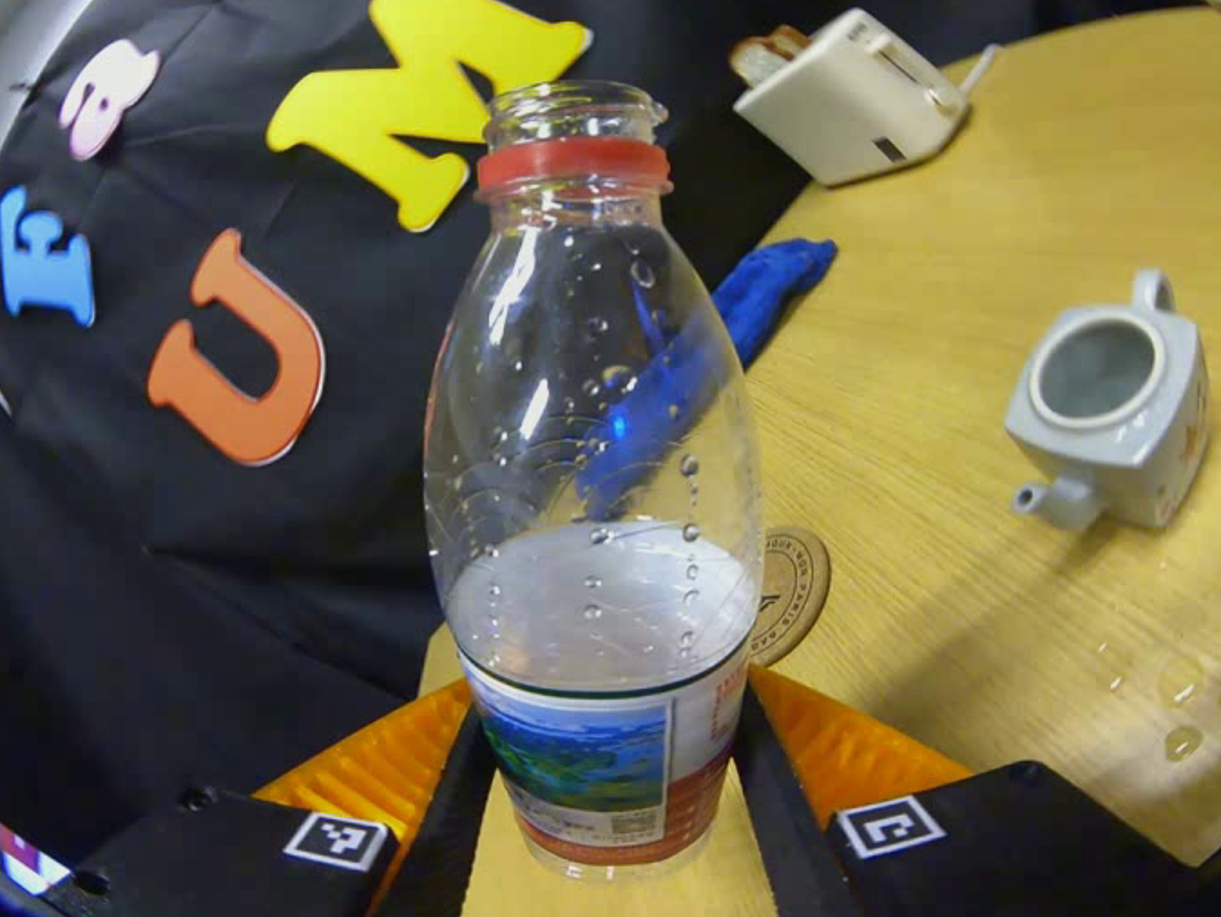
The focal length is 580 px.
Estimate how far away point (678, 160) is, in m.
0.56
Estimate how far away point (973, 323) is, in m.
0.25
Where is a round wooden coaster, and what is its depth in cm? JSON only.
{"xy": [799, 568], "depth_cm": 25.1}
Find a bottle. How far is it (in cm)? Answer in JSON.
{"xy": [589, 428], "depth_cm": 8.4}
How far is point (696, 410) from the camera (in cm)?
8.8
